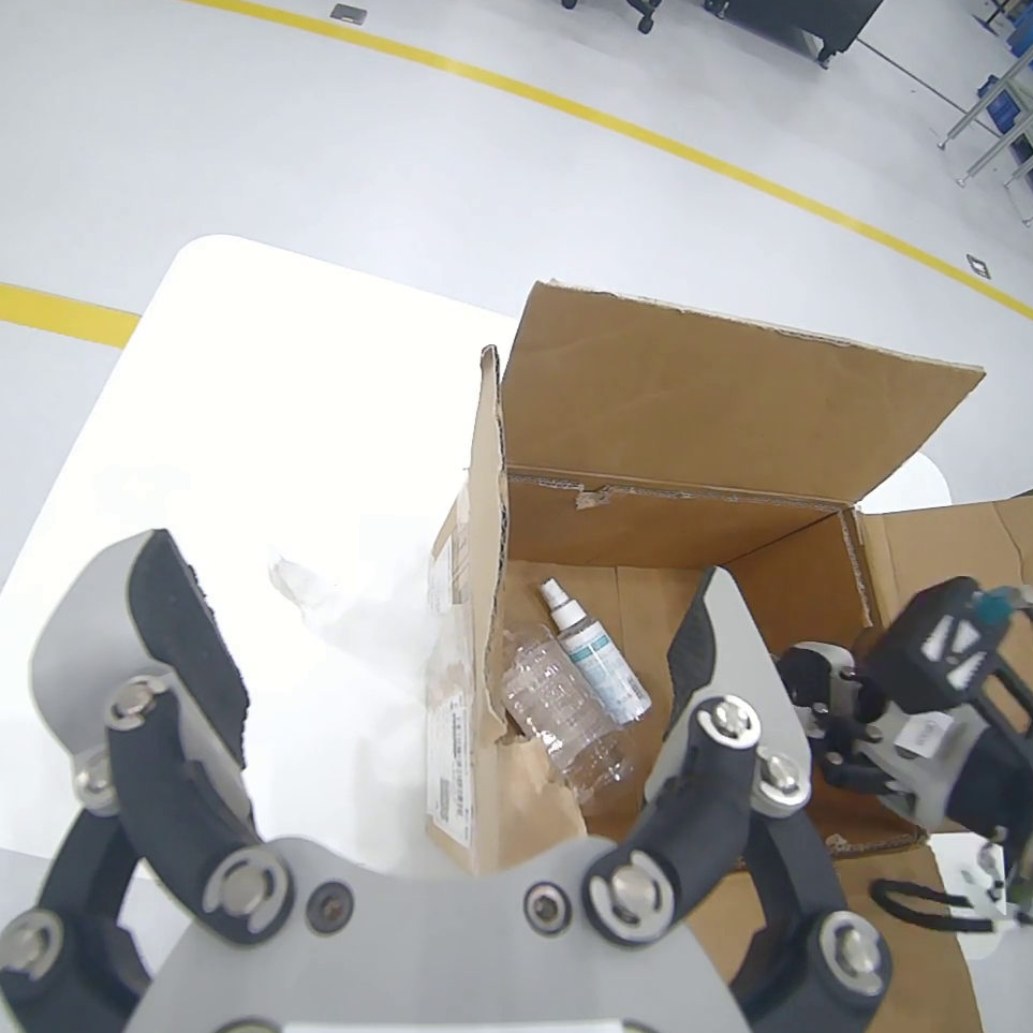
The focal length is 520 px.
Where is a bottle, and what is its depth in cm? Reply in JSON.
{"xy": [585, 637], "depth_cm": 43.4}
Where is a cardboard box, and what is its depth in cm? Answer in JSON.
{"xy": [647, 445], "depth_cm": 33.4}
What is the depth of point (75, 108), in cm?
132.3
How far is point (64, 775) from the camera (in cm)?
35.5
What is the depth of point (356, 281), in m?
0.556
